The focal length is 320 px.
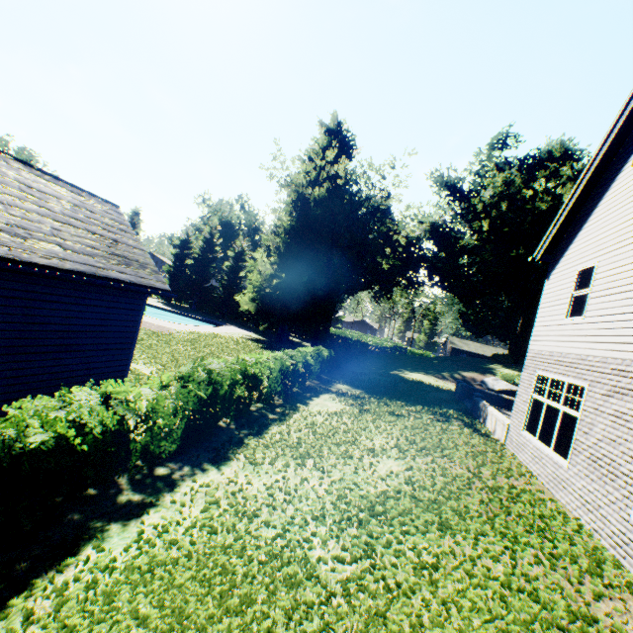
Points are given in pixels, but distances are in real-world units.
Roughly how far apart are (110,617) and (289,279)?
29.5 meters

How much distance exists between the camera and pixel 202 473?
6340 millimetres

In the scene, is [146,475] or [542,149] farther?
[542,149]

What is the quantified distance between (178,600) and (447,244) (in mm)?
50840

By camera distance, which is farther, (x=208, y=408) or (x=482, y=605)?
(x=208, y=408)

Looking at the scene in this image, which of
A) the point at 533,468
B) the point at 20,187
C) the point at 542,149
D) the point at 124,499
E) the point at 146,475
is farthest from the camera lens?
the point at 542,149

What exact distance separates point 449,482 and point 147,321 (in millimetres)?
24764

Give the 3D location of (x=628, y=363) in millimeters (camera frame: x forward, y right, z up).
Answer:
(6367, 6278, -945)

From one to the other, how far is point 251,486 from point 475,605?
12.9 ft

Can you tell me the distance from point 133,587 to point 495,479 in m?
7.63

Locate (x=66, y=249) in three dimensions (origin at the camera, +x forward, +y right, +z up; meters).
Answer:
(7.27, -5.74, 1.53)

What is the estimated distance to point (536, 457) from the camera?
8914 mm

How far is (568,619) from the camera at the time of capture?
3836 mm

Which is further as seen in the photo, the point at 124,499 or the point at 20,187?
the point at 20,187

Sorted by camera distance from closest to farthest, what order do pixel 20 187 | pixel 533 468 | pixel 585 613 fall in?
1. pixel 585 613
2. pixel 20 187
3. pixel 533 468

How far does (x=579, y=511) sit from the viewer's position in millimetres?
6691

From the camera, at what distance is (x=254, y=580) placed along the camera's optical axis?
3.95 metres

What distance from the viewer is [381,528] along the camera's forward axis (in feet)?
17.3

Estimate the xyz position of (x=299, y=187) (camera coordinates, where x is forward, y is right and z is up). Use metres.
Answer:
(28.77, -1.57, 11.73)

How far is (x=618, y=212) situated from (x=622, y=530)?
7.21 meters

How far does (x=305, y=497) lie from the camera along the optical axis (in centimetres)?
601

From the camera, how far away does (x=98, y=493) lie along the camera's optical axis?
520 centimetres

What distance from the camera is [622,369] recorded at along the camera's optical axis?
6488 millimetres
